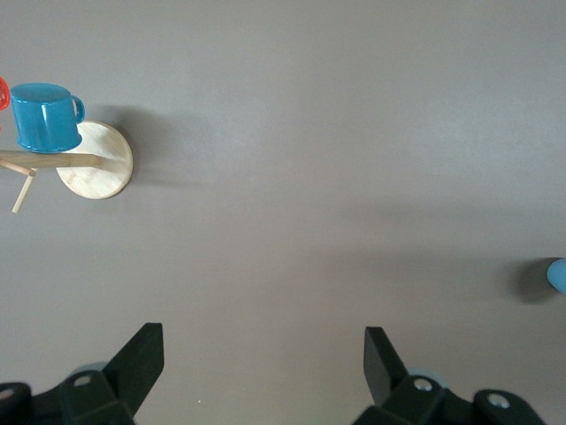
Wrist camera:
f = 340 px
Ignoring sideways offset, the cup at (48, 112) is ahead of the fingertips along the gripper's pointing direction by 276 mm.
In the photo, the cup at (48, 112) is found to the left of the gripper.
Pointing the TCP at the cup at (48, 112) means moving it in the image up.
